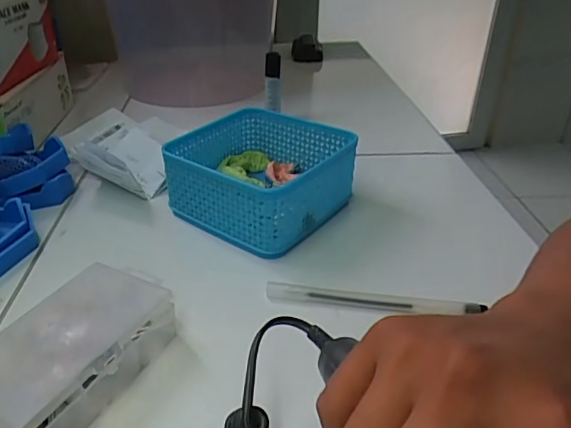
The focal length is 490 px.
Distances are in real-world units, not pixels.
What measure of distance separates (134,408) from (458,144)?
7.162 feet

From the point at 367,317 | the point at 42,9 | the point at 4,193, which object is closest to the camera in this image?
the point at 367,317

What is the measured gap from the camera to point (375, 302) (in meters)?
0.345

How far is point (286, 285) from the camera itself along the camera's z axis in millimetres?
353

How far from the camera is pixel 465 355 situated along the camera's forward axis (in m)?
0.159

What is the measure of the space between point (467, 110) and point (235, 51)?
166.8cm

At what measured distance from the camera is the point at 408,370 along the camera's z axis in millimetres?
170

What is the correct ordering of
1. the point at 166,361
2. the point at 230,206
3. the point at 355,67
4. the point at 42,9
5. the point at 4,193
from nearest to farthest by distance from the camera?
the point at 166,361 < the point at 230,206 < the point at 4,193 < the point at 42,9 < the point at 355,67

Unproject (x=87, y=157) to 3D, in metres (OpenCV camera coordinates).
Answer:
(-0.185, -0.053, 0.434)

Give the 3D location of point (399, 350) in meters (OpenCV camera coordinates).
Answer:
(0.038, 0.047, 0.178)

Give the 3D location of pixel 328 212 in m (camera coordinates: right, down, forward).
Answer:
(0.035, -0.001, 0.423)

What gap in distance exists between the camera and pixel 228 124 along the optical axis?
0.476 meters

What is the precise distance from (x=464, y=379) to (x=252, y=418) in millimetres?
119

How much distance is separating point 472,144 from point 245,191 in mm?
2089

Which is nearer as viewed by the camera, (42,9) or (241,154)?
(241,154)

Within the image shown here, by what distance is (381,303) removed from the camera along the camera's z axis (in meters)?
0.345

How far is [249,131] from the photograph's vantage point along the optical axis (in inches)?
19.57

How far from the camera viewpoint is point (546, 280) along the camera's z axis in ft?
0.825

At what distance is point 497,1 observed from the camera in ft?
6.870

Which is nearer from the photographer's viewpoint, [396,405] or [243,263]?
[396,405]

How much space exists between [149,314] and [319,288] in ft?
0.396

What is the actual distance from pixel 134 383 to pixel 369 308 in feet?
0.529

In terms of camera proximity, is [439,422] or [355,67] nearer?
[439,422]
